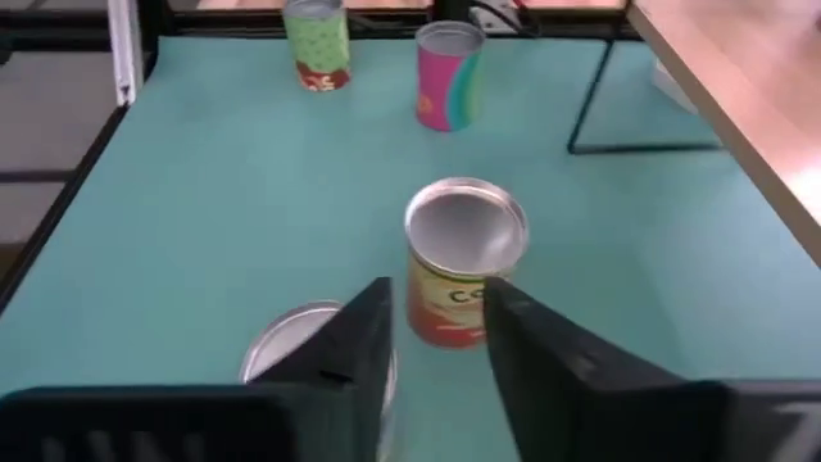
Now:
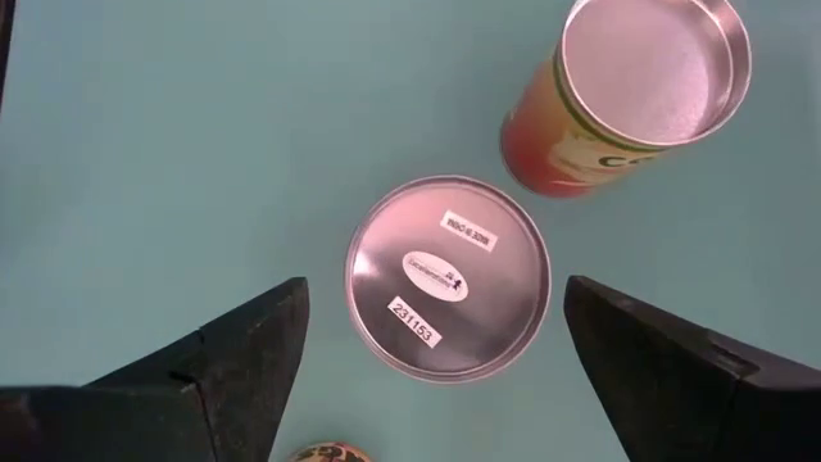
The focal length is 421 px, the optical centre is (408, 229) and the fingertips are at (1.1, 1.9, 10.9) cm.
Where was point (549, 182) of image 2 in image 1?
[437, 329]
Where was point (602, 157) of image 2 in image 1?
[449, 292]
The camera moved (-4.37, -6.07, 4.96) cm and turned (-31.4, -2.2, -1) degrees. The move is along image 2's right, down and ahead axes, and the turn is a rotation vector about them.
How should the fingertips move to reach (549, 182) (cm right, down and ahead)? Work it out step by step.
In image 1: (437, 329)
Lens distortion: small
Without the rotation = (437, 329) rotated by (31.4, 2.2, 1) degrees = (455, 92)
Parallax in x = 455 - 549 = -94 px
Pixels from centre = 455 - 408 = 47 px
Depth = (focal length * move right - pixels from centre * move ahead) / parallax = (421 * (-4.37) - 47 * 4.96) / (-94) = (-1839.77 - 233.12) / (-94) = -2072.89 / (-94) = 22.1 cm
Right of the camera = (x - centre x) * depth / focal length = (549 - 408) * 22.1 / 421 = 7.4 cm
Down from the camera = (y - centre y) * depth / focal length = (182 - 229) * 22.1 / 421 = -2.5 cm
From the fingertips = (right, down, depth) - fingertips = (7.4, -2.5, 22.1) - (1.1, 1.9, 10.9) = (6.3, -4.4, 11.2) cm
Between the fingers? no
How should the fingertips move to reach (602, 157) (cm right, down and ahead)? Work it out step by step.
In image 1: (449, 292)
Lens distortion: small
Without the rotation = (449, 292) rotated by (31.4, 2.2, 1) degrees = (470, 52)
Parallax in x = 470 - 602 = -132 px
Pixels from centre = 470 - 408 = 62 px
Depth = (focal length * move right - pixels from centre * move ahead) / parallax = (421 * (-4.37) - 62 * 4.96) / (-132) = (-1839.77 - 307.52) / (-132) = -2147.29 / (-132) = 16.3 cm
Right of the camera = (x - centre x) * depth / focal length = (602 - 408) * 16.3 / 421 = 7.5 cm
Down from the camera = (y - centre y) * depth / focal length = (157 - 229) * 16.3 / 421 = -2.8 cm
From the fingertips = (right, down, depth) - fingertips = (7.5, -2.8, 16.3) - (1.1, 1.9, 10.9) = (6.4, -4.7, 5.4) cm
Between the fingers? no
